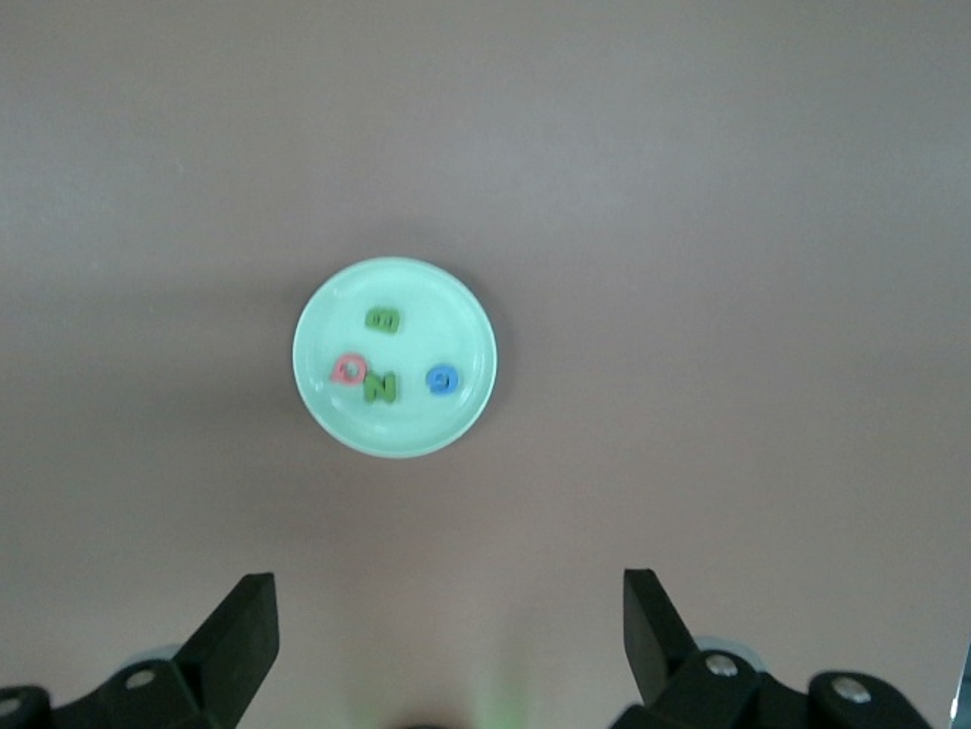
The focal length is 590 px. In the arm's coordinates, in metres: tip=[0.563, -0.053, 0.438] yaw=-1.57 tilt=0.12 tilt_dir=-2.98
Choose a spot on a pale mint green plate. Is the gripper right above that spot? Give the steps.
Pale mint green plate: at (442, 319)
Going straight down, the gripper lands at: (464, 326)
Offset right in the picture ≈ -0.023 m
Offset up in the picture ≈ 0.007 m
Picture right, in the arm's axes = (cos(yaw), sin(yaw)) = (cos(-1.57), sin(-1.57)) = (0.001, -1.000)
Picture up, in the arm's axes = (-sin(yaw), cos(yaw)) = (1.000, 0.001)
Move = offset right × picture right + offset up × picture up = -0.023 × (0.001, -1.000) + 0.007 × (1.000, 0.001) = (0.007, 0.023) m
Goal = tip + move = (0.563, -0.053) + (0.007, 0.023) = (0.570, -0.030) m
Length of the move = √(0.007² + 0.023²) = 0.024 m
Lined up (within 0.02 m)? 0.024 ≥ 0.02, so no
